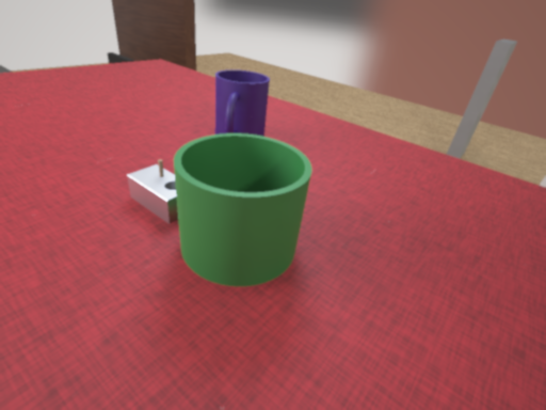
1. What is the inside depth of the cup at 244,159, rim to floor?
3.0 inches
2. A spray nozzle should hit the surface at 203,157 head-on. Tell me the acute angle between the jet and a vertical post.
90 deg
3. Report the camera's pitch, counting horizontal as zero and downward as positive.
34 deg
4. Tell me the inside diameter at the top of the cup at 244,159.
3.5 inches
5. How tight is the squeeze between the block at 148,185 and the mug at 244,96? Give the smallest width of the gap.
3.9 inches
